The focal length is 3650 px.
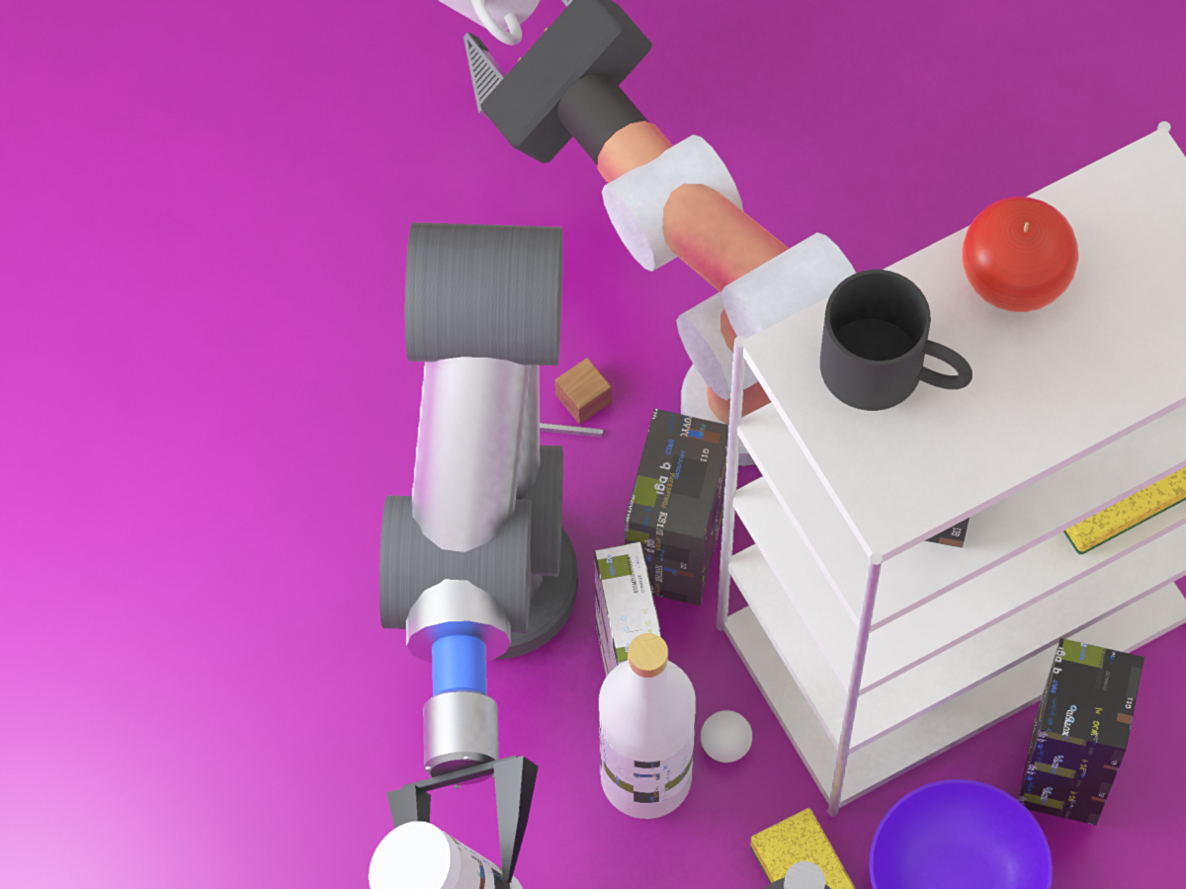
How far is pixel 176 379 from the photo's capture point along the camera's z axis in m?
3.19

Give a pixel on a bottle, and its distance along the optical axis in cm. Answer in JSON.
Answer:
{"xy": [646, 731], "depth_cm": 284.3}

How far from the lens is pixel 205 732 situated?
3060 mm

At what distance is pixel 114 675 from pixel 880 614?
2.496 feet

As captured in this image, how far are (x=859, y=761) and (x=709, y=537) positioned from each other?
224mm

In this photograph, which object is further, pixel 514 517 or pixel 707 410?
pixel 707 410

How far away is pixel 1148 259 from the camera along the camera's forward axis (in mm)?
2588

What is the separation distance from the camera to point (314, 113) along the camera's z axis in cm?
329.1

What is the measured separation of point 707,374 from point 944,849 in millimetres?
438

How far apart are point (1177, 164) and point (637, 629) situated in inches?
23.30

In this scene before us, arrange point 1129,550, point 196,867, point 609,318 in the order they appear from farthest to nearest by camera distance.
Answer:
point 609,318
point 196,867
point 1129,550

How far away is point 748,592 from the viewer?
293.9 centimetres

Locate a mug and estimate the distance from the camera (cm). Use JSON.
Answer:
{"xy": [882, 342], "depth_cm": 256.0}

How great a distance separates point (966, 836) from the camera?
9.887 ft

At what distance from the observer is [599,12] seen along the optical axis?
3.06 metres

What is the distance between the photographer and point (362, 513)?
313.7cm

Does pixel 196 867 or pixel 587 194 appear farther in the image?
pixel 587 194

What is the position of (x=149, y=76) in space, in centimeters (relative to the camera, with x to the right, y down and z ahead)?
(-40.1, -33.3, 330.7)

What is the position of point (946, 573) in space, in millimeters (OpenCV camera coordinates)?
(256, 93, 2645)
